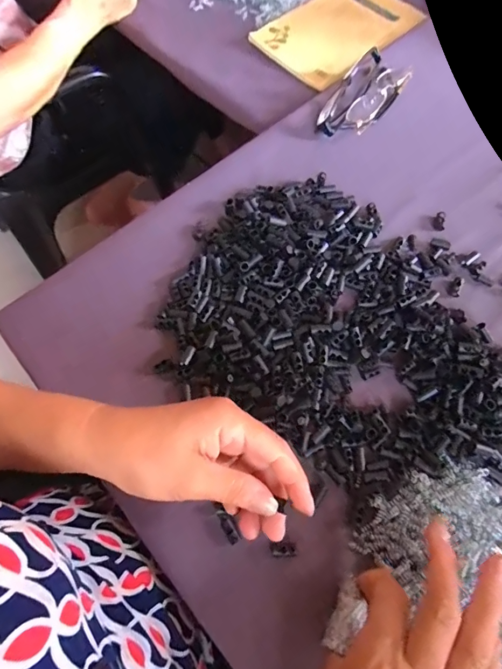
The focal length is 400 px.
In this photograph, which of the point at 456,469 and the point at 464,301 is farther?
the point at 464,301

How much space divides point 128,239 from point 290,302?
175 millimetres

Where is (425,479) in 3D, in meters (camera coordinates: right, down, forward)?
(0.133, 0.110, 0.307)

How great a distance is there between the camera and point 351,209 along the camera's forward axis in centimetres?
41.0

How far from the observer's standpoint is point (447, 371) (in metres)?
0.335

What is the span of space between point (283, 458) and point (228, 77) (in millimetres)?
519

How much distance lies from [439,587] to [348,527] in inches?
3.24

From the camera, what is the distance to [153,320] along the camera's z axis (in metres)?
0.371

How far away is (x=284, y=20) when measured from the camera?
0.558 meters

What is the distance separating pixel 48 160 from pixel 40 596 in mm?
720

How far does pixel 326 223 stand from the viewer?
396 mm

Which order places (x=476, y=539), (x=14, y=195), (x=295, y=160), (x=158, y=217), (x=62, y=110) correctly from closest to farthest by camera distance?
(x=476, y=539) → (x=158, y=217) → (x=295, y=160) → (x=62, y=110) → (x=14, y=195)

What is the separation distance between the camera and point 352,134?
1.467 ft

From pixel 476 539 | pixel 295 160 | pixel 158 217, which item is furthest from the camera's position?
pixel 295 160

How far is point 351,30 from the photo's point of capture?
552mm

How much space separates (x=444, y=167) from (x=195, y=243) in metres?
0.284

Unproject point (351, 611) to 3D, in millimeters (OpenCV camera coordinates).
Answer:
(66, 180, 263)

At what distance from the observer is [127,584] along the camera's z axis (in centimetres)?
28.1

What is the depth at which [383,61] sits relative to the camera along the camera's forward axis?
1.599 ft

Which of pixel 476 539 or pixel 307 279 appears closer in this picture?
pixel 476 539

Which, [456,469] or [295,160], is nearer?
[456,469]

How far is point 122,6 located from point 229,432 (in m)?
0.645

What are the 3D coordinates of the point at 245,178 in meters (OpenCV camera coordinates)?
(-0.006, -0.169, 0.434)
